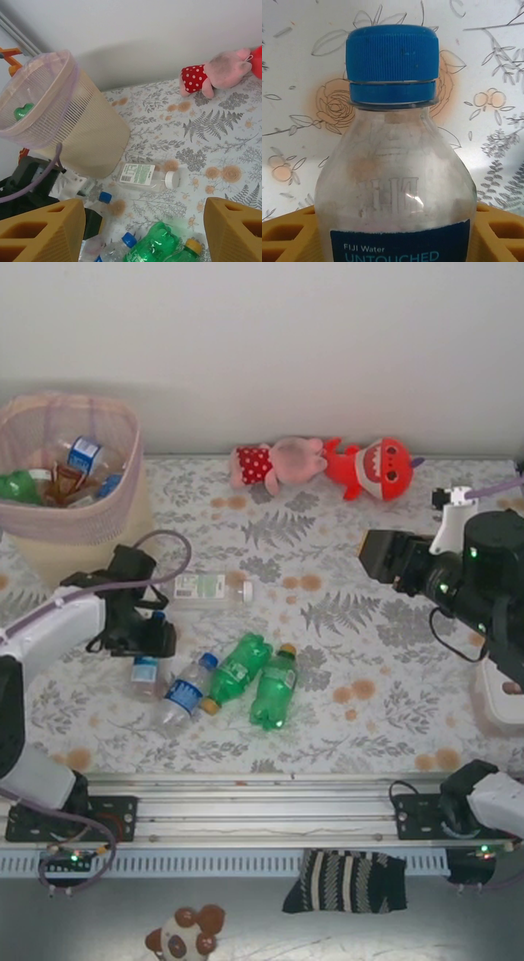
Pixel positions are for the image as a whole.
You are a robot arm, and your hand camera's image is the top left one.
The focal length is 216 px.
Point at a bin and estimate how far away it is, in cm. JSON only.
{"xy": [93, 131], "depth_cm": 55.3}
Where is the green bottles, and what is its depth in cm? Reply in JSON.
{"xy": [156, 246], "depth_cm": 40.4}
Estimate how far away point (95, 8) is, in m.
0.648
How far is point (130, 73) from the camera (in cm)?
84.7
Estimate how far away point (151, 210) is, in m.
0.506
